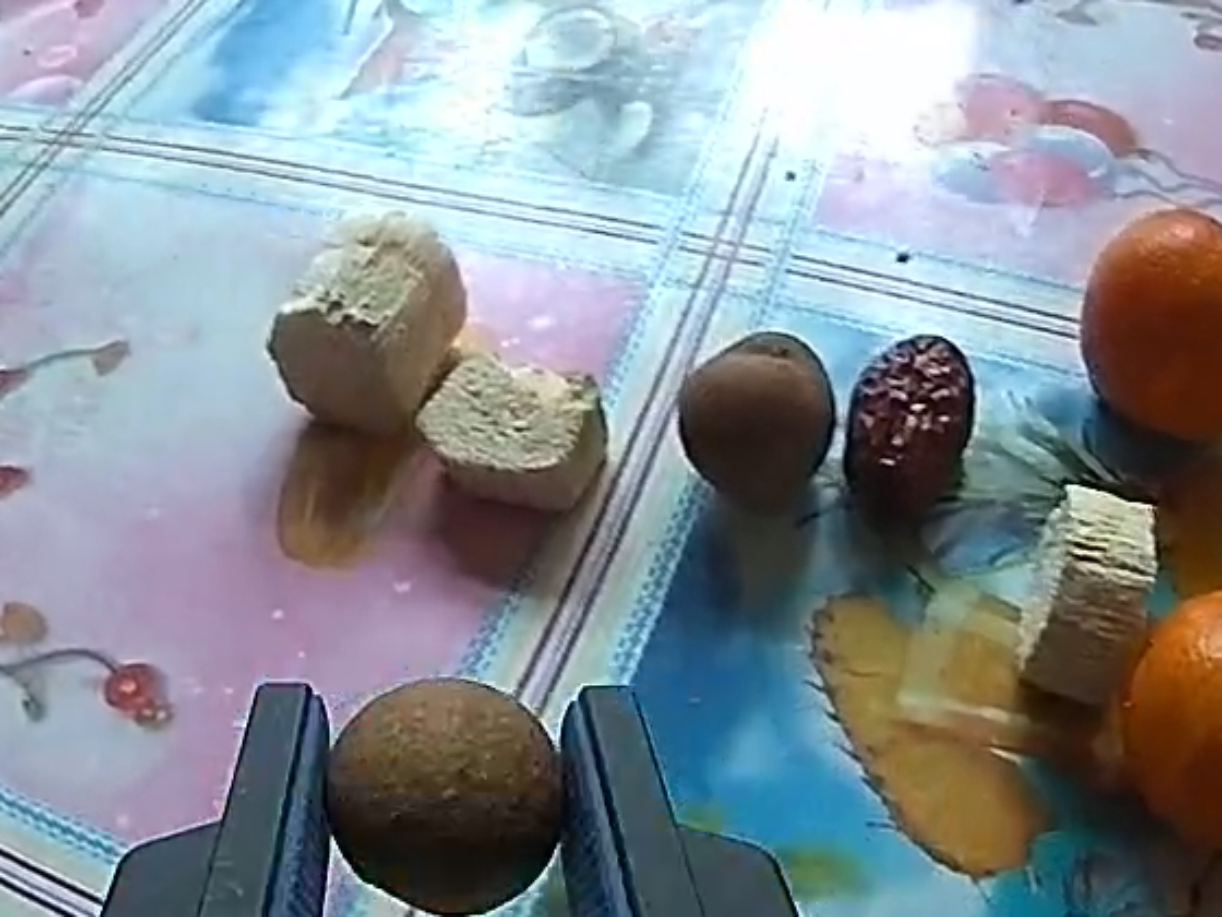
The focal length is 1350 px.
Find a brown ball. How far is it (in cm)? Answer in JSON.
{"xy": [437, 776], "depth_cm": 11.2}
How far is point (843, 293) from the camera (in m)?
0.226
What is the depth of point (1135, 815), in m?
0.156
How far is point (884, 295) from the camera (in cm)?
22.3
